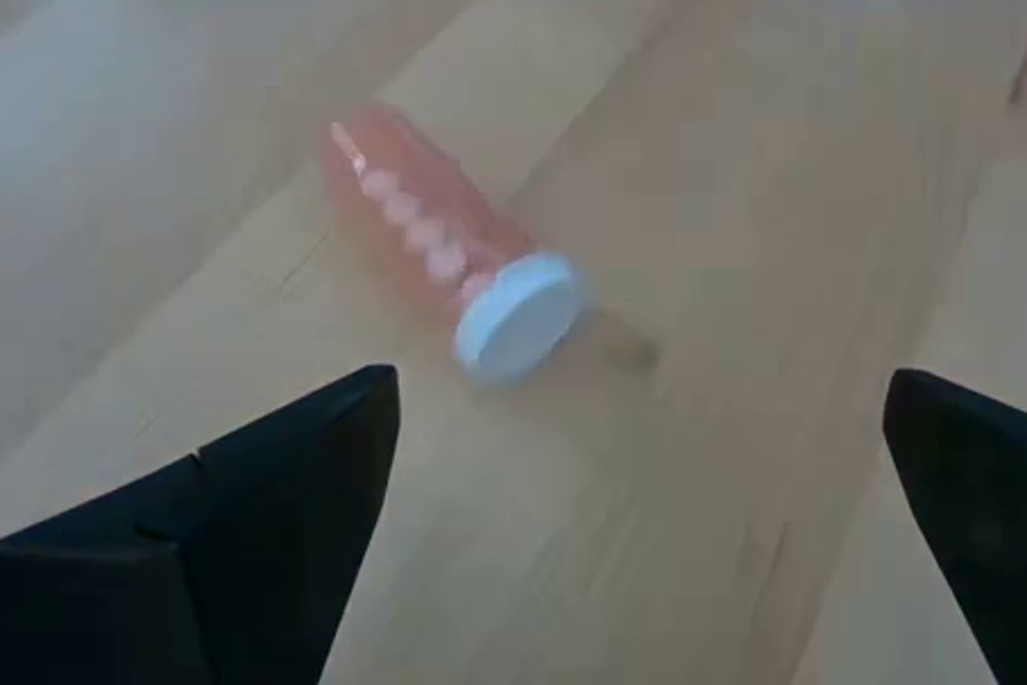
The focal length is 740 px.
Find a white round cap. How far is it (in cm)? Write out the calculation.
Pixel: (520, 311)
Edge pixels: (465, 372), (571, 266)
Apparent span = sqrt((571 - 465)^2 + (372 - 266)^2) = 150 px
True span: about 2.8 cm
Depth = focal length * true span / apparent span = 740 * 2.8 / 150 = 13.8 cm
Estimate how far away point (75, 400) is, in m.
0.140
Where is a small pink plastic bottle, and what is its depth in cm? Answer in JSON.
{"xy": [425, 232], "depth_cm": 15.7}
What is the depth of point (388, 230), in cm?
16.1
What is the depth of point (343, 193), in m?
0.169
